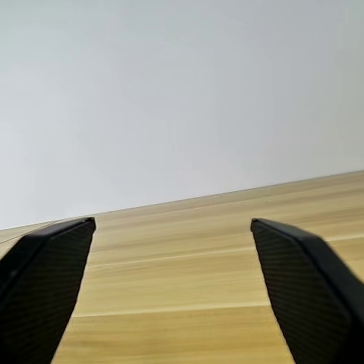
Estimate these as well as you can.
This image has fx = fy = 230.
what depth is the plain white wall near <150, 97> at
Tell me briefly. -> 55.7 cm.
what is distance of the surface at <305, 250> to the camera
Tell me briefly. -> Somewhere near 6.5 cm.
I'd like the distance from the camera to the surface at <89, 233>. Tell me briefly. -> Close to 9.3 cm.
What's the z-distance of the surface at <51, 238> from the camera? Tell me briefly. -> About 6.5 cm from the camera.
Tell me the distance between the camera and the surface at <168, 271>. Tell me briefly. -> Its depth is about 29.7 cm.
Is the surface at <253, 165> at less than 90 cm from the camera? -> Yep
Estimate how far from the lens the surface at <85, 236> is. Tell me briefly. -> The depth is 8.9 cm.
